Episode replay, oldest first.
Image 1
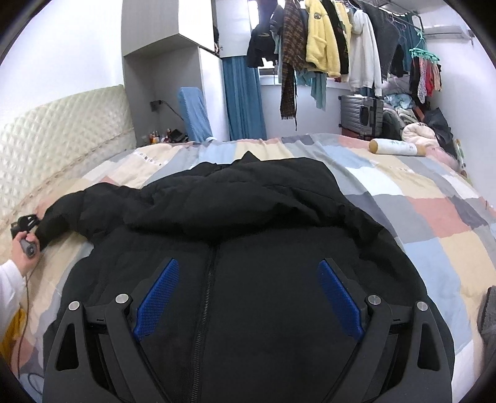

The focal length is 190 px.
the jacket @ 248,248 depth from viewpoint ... 264 millimetres
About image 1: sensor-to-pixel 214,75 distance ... 1404 millimetres
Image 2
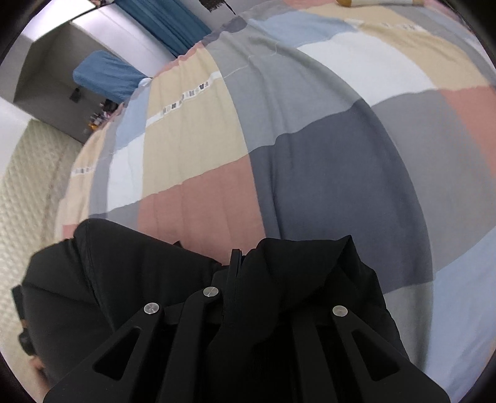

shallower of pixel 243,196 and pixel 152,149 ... pixel 243,196
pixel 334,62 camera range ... 173 millimetres
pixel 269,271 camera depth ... 90 millimetres
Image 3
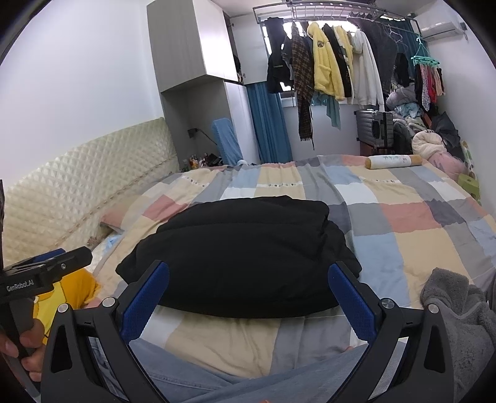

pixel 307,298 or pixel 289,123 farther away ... pixel 289,123
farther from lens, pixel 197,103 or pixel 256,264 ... pixel 197,103
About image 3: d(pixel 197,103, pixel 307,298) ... 1781 millimetres
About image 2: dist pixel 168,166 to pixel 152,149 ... 84 millimetres
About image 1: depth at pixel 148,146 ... 794 millimetres
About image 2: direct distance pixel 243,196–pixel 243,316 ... 142 millimetres
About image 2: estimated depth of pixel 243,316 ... 69 millimetres
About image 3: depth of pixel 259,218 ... 399 millimetres
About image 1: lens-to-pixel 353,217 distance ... 264 millimetres
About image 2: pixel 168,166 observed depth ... 289 millimetres
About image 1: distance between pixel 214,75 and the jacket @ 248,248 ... 1709 millimetres
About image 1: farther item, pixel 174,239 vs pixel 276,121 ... pixel 276,121
